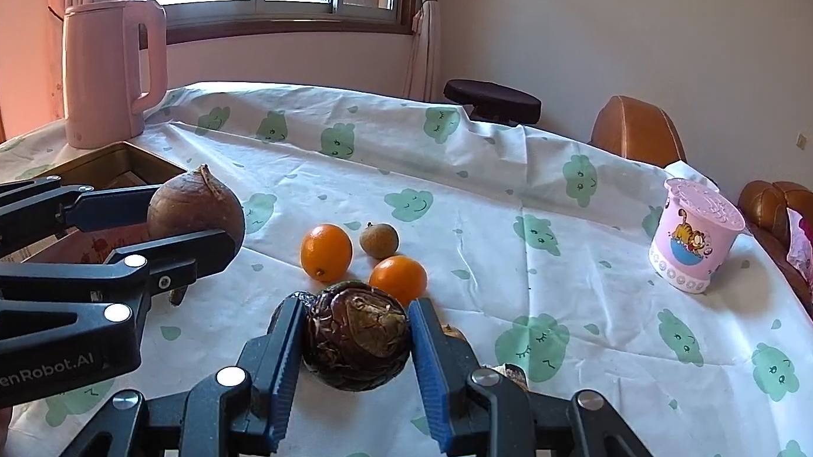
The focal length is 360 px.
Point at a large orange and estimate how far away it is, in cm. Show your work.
Position in the image: (325, 246)
Edges: (313, 278), (338, 226)
Apparent span = √((338 - 313)² + (278 - 226)²) = 58 px
True span ≈ 3.7 cm
Depth = focal length × true span / apparent span = 360 × 3.7 / 58 = 23.0 cm
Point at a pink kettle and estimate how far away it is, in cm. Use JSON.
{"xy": [103, 100], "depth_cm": 40.3}
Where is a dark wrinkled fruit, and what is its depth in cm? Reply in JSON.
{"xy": [357, 341], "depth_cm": 10.2}
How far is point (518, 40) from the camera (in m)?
2.020
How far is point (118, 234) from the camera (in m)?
0.211
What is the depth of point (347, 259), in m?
0.231
